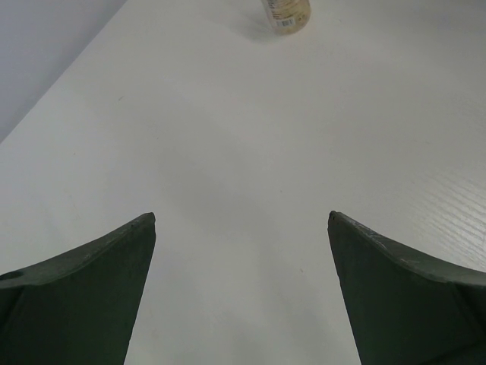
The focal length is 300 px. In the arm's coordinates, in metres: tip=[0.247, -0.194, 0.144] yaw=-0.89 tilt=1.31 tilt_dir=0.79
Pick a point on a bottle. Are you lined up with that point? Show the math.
Bottle: at (289, 15)
Where the gripper would land if it went straight down: (300, 260)
Offset right in the picture ≈ 0.016 m (measured parallel to the ground, though from here the point appears left of the landing spot)
Offset up in the picture ≈ 0.263 m
Picture right, in the arm's axes = (cos(yaw), sin(yaw)) = (cos(-0.89), sin(-0.89)) = (0.629, -0.777)
Picture up, in the arm's axes = (-sin(yaw), cos(yaw)) = (0.777, 0.629)
Move = offset right × picture right + offset up × picture up = 0.016 × (0.629, -0.777) + 0.263 × (0.777, 0.629) = (0.214, 0.153) m
New position = tip + move = (0.247, -0.194) + (0.214, 0.153) = (0.461, -0.041) m
Distance to move = √(0.214² + 0.153²) = 0.263 m
Lined up (within 0.02 m)? 0.263 ≥ 0.02, so no
